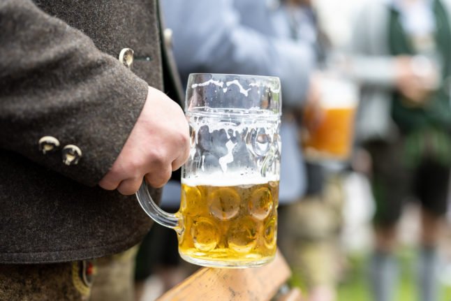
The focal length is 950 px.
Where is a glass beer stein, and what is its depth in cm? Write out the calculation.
Pixel: (227, 172)
Endpoints: (218, 267), (239, 75)
Span in pixels = sqrt((239 - 218)^2 + (267 - 75)^2) = 193 px
Real span ≈ 19.8 cm
Distance from the camera = focal length * real span / span in pixels = 950 * 19.8 / 193 = 97.5 cm
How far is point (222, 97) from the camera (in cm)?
97.7
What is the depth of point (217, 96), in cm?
98.0
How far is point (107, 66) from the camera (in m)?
0.921
